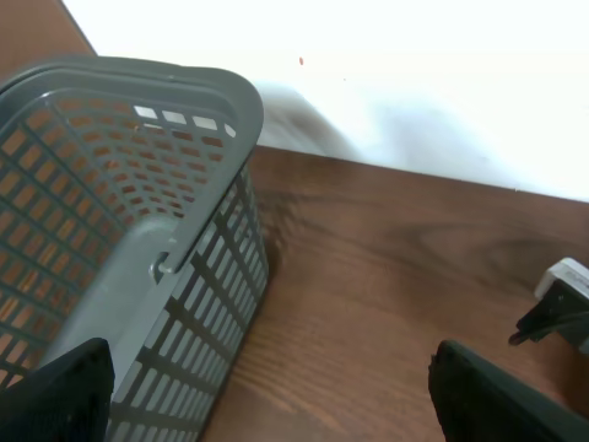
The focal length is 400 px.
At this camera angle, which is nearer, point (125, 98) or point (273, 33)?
point (125, 98)

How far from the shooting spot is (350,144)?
579mm

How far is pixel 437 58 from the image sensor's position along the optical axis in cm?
42.7

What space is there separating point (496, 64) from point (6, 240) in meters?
0.53

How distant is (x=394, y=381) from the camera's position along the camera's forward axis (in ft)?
1.44

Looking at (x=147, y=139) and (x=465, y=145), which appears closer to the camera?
(x=147, y=139)

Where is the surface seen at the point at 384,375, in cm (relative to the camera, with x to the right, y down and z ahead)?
(9.8, 16.8, 44.2)

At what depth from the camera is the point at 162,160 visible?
43.9 centimetres

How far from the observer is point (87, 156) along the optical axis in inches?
17.97

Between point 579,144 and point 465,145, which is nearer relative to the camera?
point 579,144

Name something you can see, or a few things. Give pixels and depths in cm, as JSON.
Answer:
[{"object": "grey basket", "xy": [82, 221], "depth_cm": 48.3}]

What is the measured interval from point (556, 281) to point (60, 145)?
0.50 metres

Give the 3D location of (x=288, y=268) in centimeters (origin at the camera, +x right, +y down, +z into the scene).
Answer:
(-0.8, 6.2, 52.9)

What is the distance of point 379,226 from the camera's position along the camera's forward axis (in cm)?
54.0

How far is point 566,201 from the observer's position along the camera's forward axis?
20.36 inches

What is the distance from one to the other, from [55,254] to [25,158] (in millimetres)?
121

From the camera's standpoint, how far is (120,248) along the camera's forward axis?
0.55 m

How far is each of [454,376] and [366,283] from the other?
0.42 meters
